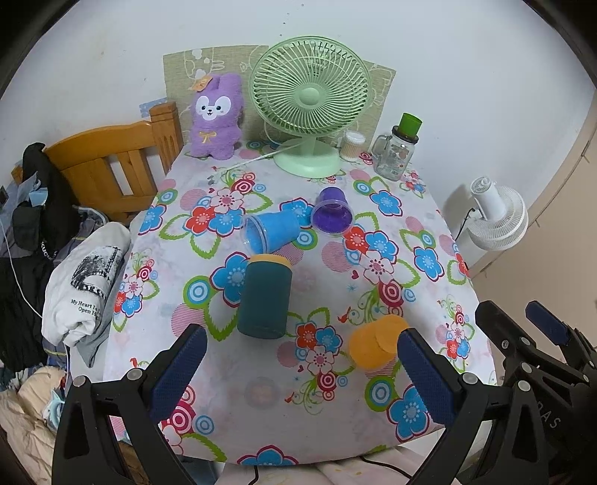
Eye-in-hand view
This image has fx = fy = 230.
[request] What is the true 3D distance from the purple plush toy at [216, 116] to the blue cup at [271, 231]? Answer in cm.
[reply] ~34.9cm
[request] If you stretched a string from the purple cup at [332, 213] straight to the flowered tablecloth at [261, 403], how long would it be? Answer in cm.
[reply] ~34.3cm
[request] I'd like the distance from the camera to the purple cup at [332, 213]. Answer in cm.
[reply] ~42.4cm
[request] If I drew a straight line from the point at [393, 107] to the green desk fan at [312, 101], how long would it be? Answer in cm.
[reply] ~35.4cm
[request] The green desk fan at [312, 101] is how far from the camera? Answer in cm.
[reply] ~32.7cm
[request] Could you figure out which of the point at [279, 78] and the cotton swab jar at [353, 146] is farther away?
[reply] The cotton swab jar at [353, 146]
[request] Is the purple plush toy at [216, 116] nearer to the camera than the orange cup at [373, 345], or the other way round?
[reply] The orange cup
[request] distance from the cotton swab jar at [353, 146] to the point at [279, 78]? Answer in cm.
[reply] ~31.4cm
